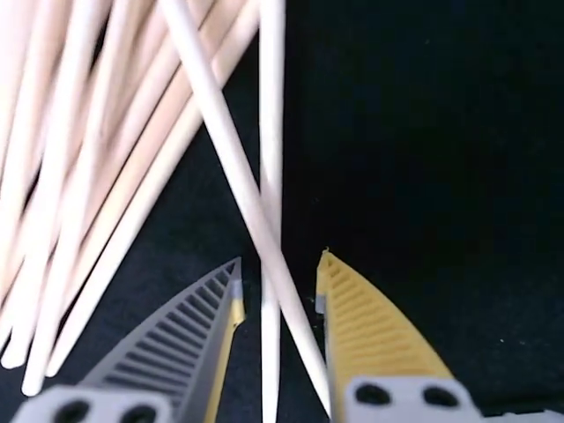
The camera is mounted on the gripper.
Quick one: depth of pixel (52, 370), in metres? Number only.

0.140

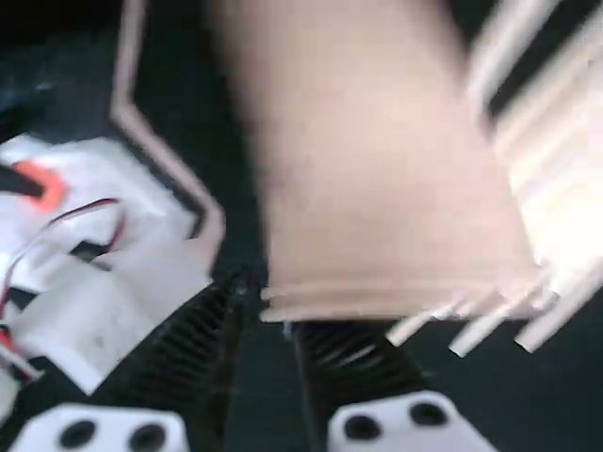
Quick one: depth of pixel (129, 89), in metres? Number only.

0.172

